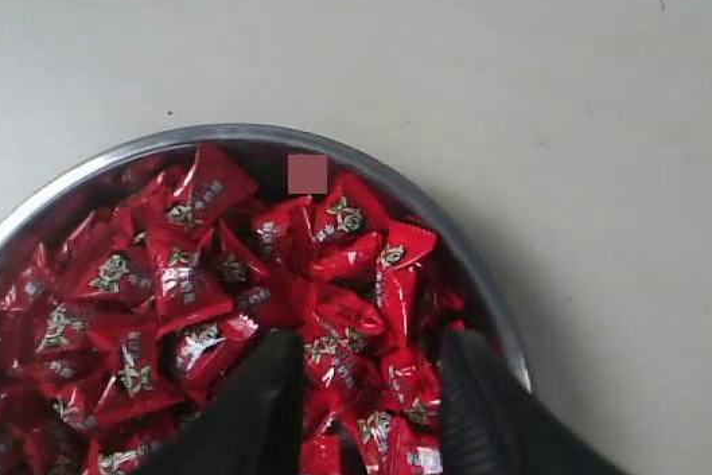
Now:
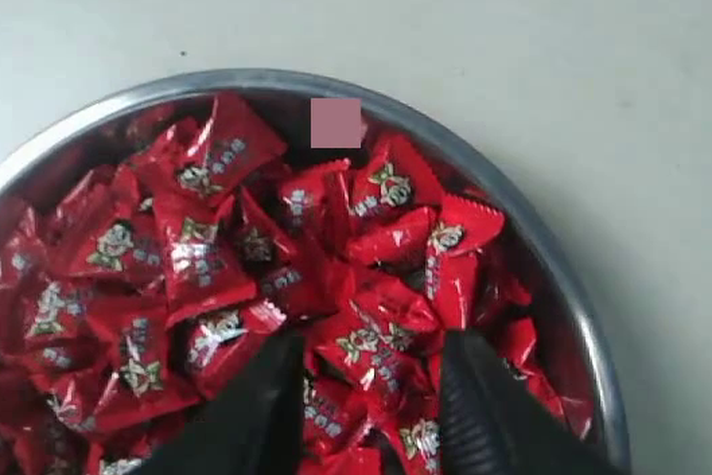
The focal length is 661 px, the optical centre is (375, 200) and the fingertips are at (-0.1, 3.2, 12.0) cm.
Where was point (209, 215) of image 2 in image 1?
[192, 245]
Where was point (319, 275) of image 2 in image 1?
[286, 291]
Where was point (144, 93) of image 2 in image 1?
[138, 146]
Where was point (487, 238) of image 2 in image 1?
[423, 254]
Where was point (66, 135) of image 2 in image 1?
[73, 181]
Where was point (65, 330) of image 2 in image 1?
[70, 343]
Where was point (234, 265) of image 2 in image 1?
[214, 285]
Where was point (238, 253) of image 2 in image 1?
[218, 275]
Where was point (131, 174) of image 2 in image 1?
[126, 213]
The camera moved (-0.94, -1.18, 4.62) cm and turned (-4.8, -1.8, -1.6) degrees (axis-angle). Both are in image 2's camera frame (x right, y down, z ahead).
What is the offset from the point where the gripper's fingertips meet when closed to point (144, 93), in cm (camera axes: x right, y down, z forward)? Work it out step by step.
Match in image 1: (138, 146)
Lens distortion: small
Without the rotation = (138, 146) rotated by (4.8, 1.8, 1.6) degrees = (161, 84)
Parallax in x = 161 − 144 = 17 px
Pixels from centre = 161 − 375 = -214 px
Depth = (focal length × move right − pixels from centre × move ahead) ÷ parallax = (661 × (-0.94) − (-214) × 4.62) ÷ 17 = (-621.34 − (-988.68)) ÷ 17 = 367.34 ÷ 17 = 21.6 cm
Right of the camera = (x − centre x) × depth ÷ focal length = (144 − 375) × 21.6 ÷ 661 = -7.5 cm
Down from the camera = (y − centre y) × depth ÷ focal length = (93 − 200) × 21.6 ÷ 661 = -3.5 cm
From the fingertips = (right, down, depth) − fingertips = (-7.5, -3.5, 21.6) − (-0.1, 3.2, 12.0) = (-7.4, -6.7, 9.6) cm
Would closing now pinch that exact spot? no
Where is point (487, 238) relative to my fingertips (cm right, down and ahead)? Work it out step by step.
Match in image 1: (423, 254)
Lens distortion: small
Without the rotation = (423, 254) rotated by (4.8, 1.8, 1.6) degrees = (443, 200)
Parallax in x = 443 − 487 = -44 px
Pixels from centre = 443 − 375 = 68 px
Depth = (focal length × move right − pixels from centre × move ahead) ÷ parallax = (661 × (-0.94) − 68 × 4.62) ÷ (-44) = (-621.34 − 314.16) ÷ (-44) = -935.5 ÷ (-44) = 21.3 cm
Right of the camera = (x − centre x) × depth ÷ focal length = (487 − 375) × 21.3 ÷ 661 = 3.6 cm
Down from the camera = (y − centre y) × depth ÷ focal length = (238 − 200) × 21.3 ÷ 661 = 1.2 cm
From the fingertips = (right, down, depth) − fingertips = (3.6, 1.2, 21.3) − (-0.1, 3.2, 12.0) = (3.7, -2.0, 9.3) cm
Would closing now pinch that exact spot? no
